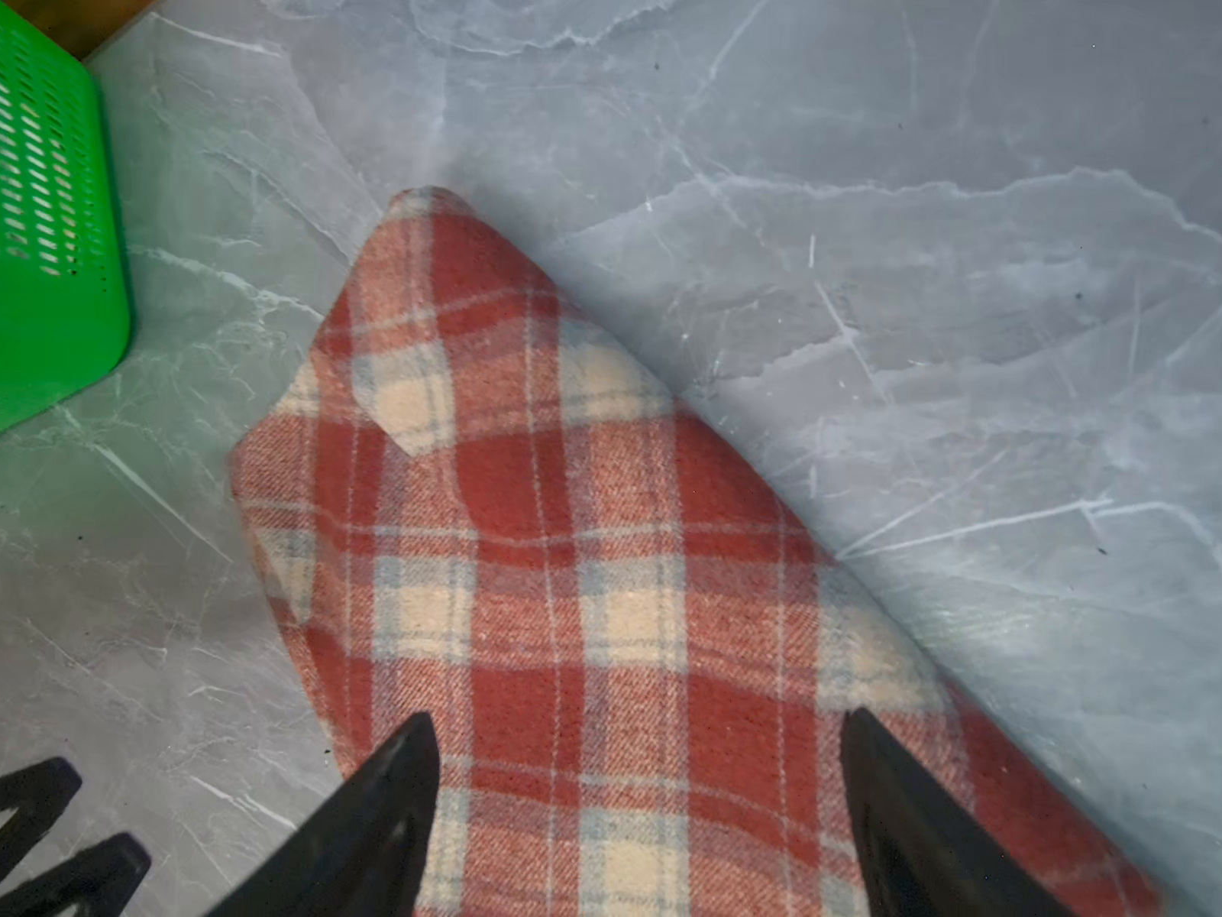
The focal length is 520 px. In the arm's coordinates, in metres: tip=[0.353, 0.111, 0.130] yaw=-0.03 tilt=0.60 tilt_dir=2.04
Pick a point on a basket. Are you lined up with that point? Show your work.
Basket: pixel (27, 316)
Where the gripper would land if it went straight down: (715, 608)
Offset right in the picture ~ -0.334 m
Offset up in the picture ~ 0.119 m
Picture right, in the arm's axes = (cos(yaw), sin(yaw)) = (cos(-0.03), sin(-0.03)) = (1.000, -0.030)
Picture up, in the arm's axes = (-sin(yaw), cos(yaw)) = (0.030, 1.000)
Move = offset right * picture right + offset up * picture up = -0.334 * (1.000, -0.030) + 0.119 * (0.030, 1.000) = (-0.330, 0.129) m
Target = tip + move = (0.353, 0.111) + (-0.330, 0.129) = (0.023, 0.240) m
Length of the move = sqrt((-0.330)**2 + 0.129**2) = 0.354 m
Lined up (within 0.02 m)? 0.354 >= 0.02, so no
